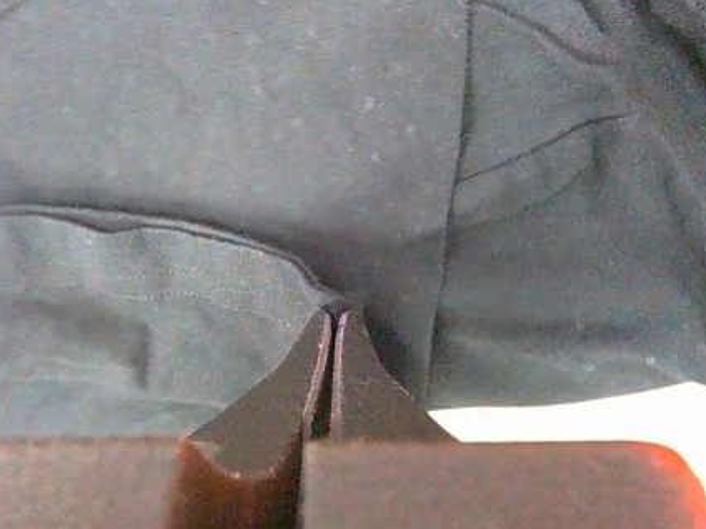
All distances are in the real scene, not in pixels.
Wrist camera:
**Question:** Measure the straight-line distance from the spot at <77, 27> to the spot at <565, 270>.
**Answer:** ~0.136 m

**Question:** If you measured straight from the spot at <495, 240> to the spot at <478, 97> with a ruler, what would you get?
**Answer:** ~0.034 m

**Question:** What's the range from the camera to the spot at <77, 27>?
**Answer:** ~0.166 m

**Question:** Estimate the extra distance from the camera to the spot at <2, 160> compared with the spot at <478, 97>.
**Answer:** ~0.047 m

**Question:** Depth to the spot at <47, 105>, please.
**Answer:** ~0.178 m

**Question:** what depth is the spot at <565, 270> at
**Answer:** ~0.151 m

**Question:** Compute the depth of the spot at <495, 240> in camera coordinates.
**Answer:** ~0.155 m

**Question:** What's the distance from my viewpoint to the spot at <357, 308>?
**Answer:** ~0.162 m

